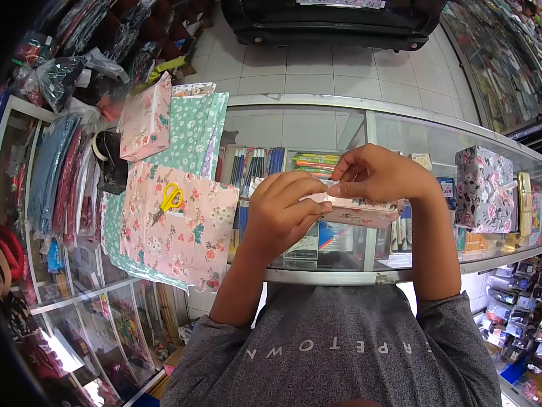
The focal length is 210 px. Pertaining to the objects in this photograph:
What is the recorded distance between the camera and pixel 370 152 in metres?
0.24

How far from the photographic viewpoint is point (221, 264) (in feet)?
1.28

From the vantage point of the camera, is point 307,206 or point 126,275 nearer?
point 307,206

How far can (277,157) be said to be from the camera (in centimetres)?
59.8

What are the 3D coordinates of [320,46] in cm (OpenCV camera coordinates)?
(39.2, -140.4, 143.7)

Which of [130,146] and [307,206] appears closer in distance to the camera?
[307,206]

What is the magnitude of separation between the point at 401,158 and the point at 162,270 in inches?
19.66

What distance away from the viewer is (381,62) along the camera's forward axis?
133.6 centimetres

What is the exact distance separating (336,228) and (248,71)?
1619 mm

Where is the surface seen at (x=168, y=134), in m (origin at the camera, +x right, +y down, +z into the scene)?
(-0.241, -0.154, 0.418)

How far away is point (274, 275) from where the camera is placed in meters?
0.38

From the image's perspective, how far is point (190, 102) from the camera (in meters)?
0.42

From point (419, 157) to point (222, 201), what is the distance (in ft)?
1.92

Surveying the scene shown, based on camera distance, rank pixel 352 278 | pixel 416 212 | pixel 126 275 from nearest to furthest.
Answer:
pixel 416 212, pixel 352 278, pixel 126 275

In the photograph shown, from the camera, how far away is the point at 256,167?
0.62m

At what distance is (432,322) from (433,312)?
0.059 ft

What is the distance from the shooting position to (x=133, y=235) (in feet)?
1.40

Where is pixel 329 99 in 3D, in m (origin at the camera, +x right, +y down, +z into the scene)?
(0.115, -0.213, 0.375)

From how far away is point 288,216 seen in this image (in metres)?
0.25

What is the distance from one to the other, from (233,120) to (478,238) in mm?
1677

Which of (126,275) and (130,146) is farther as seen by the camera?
(126,275)

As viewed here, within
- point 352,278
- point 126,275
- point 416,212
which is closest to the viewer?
point 416,212

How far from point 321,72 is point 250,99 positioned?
4.622 feet
